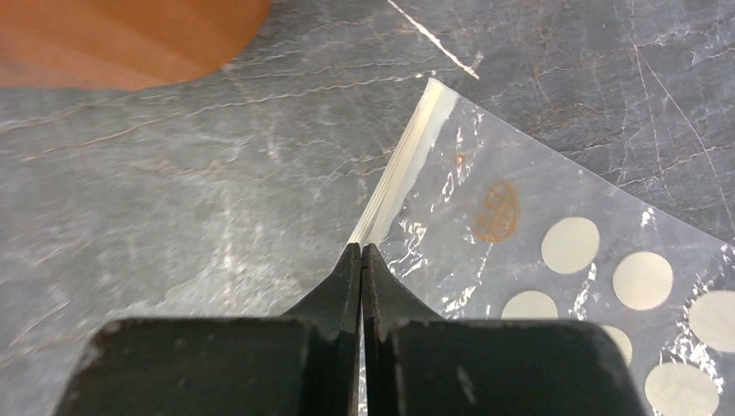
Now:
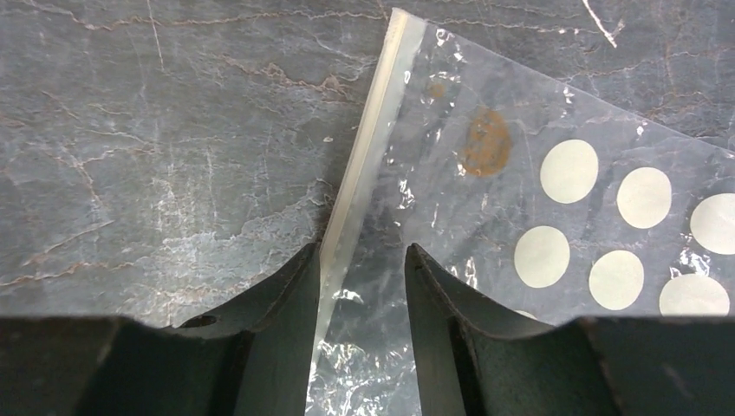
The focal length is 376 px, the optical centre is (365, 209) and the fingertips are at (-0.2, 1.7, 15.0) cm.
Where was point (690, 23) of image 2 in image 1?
[555, 39]
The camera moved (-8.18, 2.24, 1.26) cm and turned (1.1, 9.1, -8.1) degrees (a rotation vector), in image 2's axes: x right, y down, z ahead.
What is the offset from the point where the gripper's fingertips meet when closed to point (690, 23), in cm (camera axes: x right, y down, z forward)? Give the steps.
Match in image 1: (555, 39)
Lens distortion: small
Corrected for the turn = (555, 39) rotated by (-1.1, -9.1, 8.1) degrees = (503, 81)
Parallax in x = 503 - 690 = -187 px
Pixels from centre = 503 - 365 = 138 px
Depth = (focal length · move right - pixels from centre · move ahead) / parallax = (376 · (-8.18) - 138 · 1.26) / (-187) = (-3075.68 - 173.88) / (-187) = -3249.56 / (-187) = 17.4 cm
Right of the camera ≈ 15.2 cm
Down from the camera ≈ -8.7 cm
Offset = (right, down, depth) - fingertips = (15.2, -8.7, 17.4) - (-0.2, 1.7, 15.0) = (15.4, -10.4, 2.4) cm
Between the fingers? no
